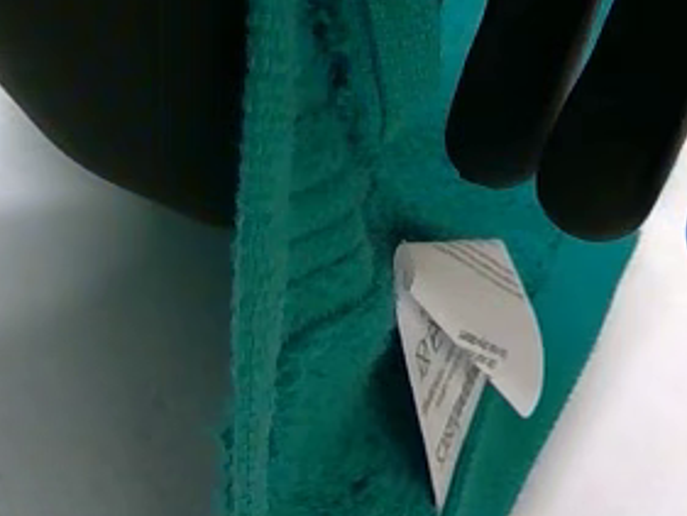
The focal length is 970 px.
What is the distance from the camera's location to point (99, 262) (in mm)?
166

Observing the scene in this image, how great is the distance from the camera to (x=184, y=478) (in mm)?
150

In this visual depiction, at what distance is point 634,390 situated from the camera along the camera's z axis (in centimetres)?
21.6

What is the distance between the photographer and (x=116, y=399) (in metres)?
0.152

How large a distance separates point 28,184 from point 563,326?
11.2 cm

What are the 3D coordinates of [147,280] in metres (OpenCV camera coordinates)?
(-0.033, 0.004, 0.168)

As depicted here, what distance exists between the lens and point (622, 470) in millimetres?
198

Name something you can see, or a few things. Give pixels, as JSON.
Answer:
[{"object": "small white label", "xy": [465, 331]}]

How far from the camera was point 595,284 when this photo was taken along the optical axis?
0.734 ft

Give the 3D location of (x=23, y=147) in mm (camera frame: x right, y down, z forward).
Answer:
(-54, -19, 172)

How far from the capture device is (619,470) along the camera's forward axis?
19.7cm

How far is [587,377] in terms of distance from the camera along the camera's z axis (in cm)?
21.1
